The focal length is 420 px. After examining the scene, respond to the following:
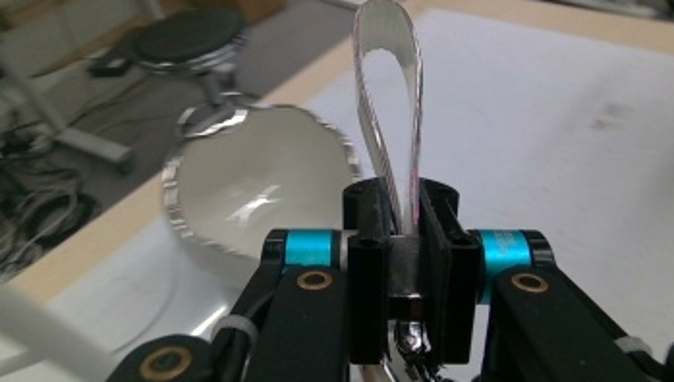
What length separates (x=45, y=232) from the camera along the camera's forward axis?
1363 millimetres

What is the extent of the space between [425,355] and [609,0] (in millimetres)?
2544

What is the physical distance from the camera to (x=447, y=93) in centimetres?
47.0

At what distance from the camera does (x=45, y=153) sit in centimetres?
167.8

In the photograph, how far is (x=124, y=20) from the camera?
177.4 cm

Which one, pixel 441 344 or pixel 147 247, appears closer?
pixel 441 344

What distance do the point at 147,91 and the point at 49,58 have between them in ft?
1.22

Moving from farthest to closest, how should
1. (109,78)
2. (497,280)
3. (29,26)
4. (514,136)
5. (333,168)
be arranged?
1. (109,78)
2. (29,26)
3. (514,136)
4. (333,168)
5. (497,280)

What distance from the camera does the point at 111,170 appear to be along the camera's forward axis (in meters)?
1.54

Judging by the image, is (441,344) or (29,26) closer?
(441,344)

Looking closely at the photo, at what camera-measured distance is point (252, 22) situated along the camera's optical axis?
227.2 centimetres

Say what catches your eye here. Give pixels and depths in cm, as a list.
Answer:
- looped strap (387, 109): 46.5 cm

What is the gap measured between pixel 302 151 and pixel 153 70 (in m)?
0.93

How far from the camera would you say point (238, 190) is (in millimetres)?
321

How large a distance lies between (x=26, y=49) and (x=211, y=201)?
1.71m

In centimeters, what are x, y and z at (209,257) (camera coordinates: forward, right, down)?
(25.7, -7.7, 4.0)

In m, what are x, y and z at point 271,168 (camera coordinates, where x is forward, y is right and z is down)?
(0.329, -0.050, -0.017)

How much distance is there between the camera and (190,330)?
30.0 cm
